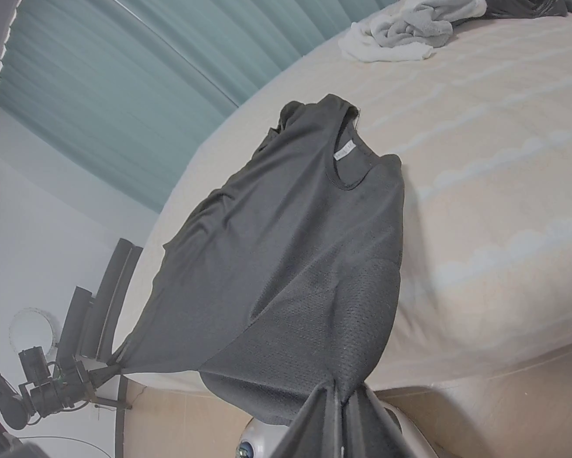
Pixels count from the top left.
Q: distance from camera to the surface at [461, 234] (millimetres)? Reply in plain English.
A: 128 millimeters.
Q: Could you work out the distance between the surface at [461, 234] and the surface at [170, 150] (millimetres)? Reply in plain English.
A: That's roughly 2395 millimeters.
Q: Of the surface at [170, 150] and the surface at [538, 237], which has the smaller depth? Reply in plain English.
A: the surface at [538, 237]
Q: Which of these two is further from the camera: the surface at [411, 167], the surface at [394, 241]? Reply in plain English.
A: The surface at [411, 167] is further away.
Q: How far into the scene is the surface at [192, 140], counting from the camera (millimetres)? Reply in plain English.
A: Roughly 1972 millimeters from the viewpoint.
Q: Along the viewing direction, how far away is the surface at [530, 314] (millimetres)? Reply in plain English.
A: Around 86 millimeters.
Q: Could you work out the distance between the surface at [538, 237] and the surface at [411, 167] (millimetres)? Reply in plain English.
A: Just about 128 millimeters.
